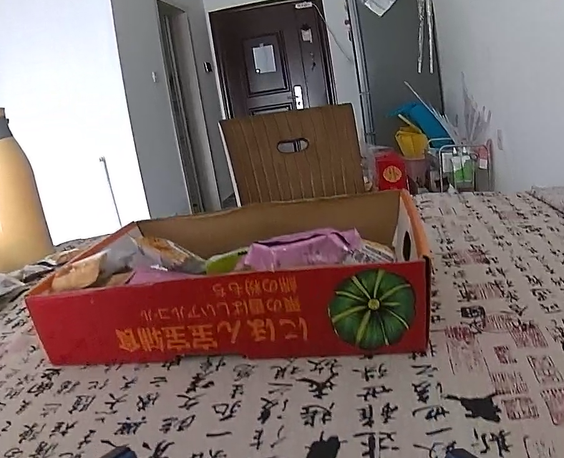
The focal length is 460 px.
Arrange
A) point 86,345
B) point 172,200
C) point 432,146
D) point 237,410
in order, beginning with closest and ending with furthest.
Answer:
1. point 237,410
2. point 86,345
3. point 432,146
4. point 172,200

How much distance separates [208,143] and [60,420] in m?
4.079

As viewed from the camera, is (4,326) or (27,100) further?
(27,100)

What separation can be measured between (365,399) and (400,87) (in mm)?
3013

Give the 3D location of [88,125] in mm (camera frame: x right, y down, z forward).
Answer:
(-1230, -724, 2801)

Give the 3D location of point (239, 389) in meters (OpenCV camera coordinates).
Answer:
(-0.029, 0.105, 0.292)

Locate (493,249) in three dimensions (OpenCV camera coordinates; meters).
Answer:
(0.234, 0.014, 0.481)

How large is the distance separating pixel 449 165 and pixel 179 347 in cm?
187.3

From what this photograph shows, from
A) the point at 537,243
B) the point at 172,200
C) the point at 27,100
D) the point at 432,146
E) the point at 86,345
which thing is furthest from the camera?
the point at 172,200

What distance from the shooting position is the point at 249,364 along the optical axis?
0.322 m

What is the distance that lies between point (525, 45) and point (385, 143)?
1.691 meters

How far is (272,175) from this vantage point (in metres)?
1.321

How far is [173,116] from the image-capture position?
3572mm

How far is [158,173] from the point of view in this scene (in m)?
3.161

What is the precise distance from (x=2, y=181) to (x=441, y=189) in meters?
1.858

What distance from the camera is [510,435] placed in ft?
0.679

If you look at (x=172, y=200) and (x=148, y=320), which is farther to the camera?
(x=172, y=200)

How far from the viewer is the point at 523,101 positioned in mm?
1509

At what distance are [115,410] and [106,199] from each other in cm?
285.7

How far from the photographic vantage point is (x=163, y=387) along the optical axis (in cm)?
30.7

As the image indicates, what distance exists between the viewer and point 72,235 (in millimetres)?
3016

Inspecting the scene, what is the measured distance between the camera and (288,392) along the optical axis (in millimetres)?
280

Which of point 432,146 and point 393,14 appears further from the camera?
point 393,14
